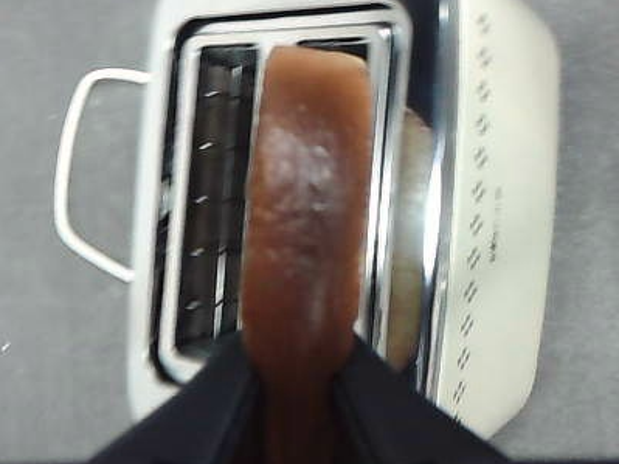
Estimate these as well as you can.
> Check whether point [356, 225] lies at a greater depth than the toaster seen at [494, 214].
1. Yes
2. No
2
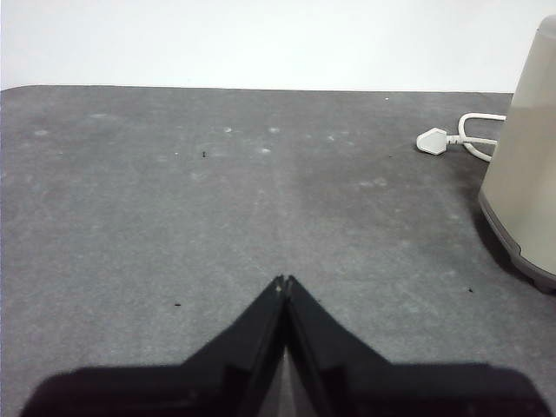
> Check whether the toaster seen at [526, 174] lies at a greater depth than point [26, 22].
1. No
2. Yes
1
